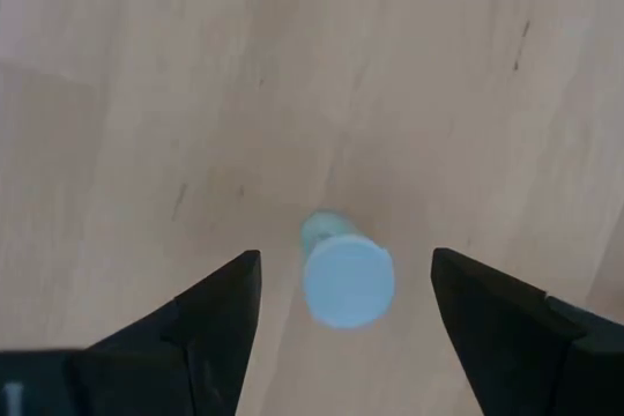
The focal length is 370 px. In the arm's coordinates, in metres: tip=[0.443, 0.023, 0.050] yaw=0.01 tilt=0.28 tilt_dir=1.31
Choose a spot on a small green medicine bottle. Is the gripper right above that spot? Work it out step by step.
Small green medicine bottle: at (346, 277)
Where the gripper would land: (355, 269)
Offset right in the image ≈ -0.004 m
Offset up in the image ≈ -0.001 m
Image right, in the arm's axes = (cos(yaw), sin(yaw)) = (cos(0.01), sin(0.01)) = (1.000, 0.010)
Image up, in the arm's axes = (-sin(yaw), cos(yaw)) = (-0.010, 1.000)
Move = offset right × image right + offset up × image up = -0.004 × (1.000, 0.010) + (-0.001) × (-0.010, 1.000) = (-0.004, -0.001) m
Target = tip + move = (0.443, 0.023) + (-0.004, -0.001) = (0.439, 0.022) m
Length of the move = √((-0.004)² + (-0.001)²) = 0.004 m
Lined up (within 0.02 m)? 0.004 < 0.02, so yes
